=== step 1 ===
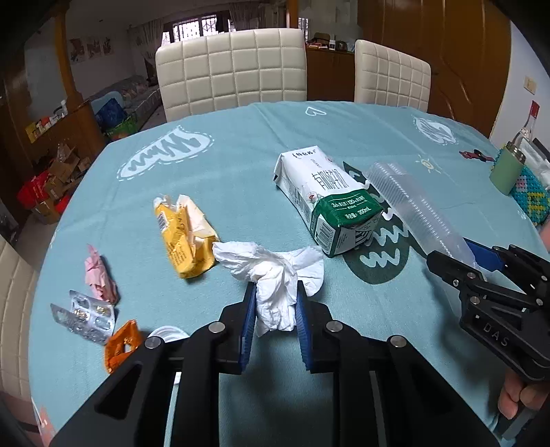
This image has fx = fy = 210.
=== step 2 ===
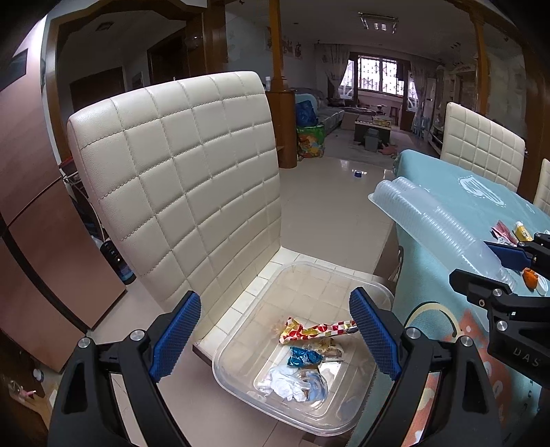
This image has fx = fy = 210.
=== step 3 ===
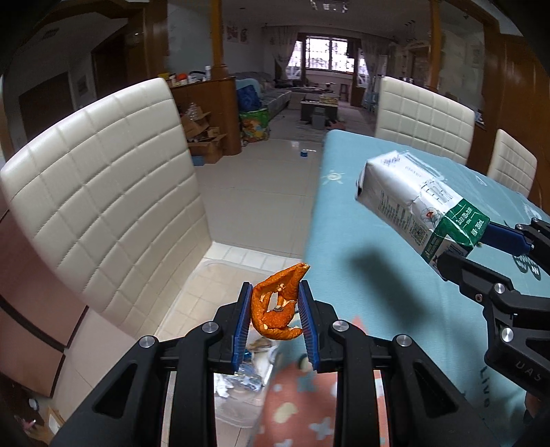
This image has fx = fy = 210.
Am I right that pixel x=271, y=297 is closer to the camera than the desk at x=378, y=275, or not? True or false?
True

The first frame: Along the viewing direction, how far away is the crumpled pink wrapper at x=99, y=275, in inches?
5.1 inches

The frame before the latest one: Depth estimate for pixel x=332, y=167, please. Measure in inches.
86.3 inches

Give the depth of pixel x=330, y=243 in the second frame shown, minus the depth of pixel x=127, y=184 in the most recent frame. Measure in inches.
38.9 inches

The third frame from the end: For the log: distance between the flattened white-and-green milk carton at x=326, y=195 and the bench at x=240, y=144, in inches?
7.2 inches

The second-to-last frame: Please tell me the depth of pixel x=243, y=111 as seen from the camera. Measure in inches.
13.7 inches

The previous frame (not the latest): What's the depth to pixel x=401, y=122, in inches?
160.3 inches

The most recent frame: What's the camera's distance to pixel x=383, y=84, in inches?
18.5 inches

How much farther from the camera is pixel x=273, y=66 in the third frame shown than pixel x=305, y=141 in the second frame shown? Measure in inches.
74.0 inches

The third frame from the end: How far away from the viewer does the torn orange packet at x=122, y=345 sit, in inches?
4.2 inches

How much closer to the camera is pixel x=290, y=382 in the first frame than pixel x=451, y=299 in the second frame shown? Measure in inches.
1.4 inches

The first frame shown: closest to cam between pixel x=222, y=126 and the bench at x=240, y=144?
The bench at x=240, y=144

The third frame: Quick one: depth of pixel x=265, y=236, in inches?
50.6 inches

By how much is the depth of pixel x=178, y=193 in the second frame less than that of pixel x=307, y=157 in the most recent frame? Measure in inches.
69.3 inches

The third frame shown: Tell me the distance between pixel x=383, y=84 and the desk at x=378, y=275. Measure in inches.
24.5 inches

